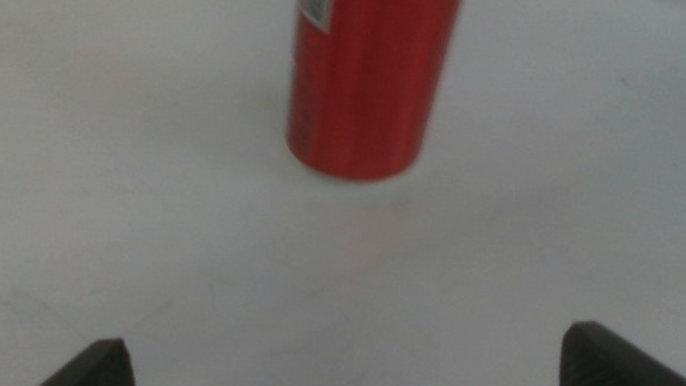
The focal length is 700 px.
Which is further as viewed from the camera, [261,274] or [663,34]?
[663,34]

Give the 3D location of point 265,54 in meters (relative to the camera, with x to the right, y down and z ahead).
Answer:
(-0.040, -0.072, 0.366)

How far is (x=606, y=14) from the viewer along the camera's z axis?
44.8 centimetres

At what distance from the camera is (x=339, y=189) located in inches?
11.33

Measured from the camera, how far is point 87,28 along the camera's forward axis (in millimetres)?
365

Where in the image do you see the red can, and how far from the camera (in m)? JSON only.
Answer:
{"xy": [372, 53], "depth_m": 0.234}

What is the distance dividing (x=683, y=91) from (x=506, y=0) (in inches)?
4.83

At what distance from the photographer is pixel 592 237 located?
0.283 metres

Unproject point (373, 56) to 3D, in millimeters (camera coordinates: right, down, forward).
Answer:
(10, -46, 235)

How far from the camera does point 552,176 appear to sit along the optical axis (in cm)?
31.1

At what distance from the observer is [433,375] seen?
0.726ft

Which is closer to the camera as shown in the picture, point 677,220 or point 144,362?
point 144,362

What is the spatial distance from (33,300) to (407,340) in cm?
12.3

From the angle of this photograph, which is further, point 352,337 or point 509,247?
point 509,247

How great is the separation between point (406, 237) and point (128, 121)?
134mm

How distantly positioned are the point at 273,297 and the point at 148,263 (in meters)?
0.046

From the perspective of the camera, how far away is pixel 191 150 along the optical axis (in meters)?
0.296

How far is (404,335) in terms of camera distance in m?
0.233
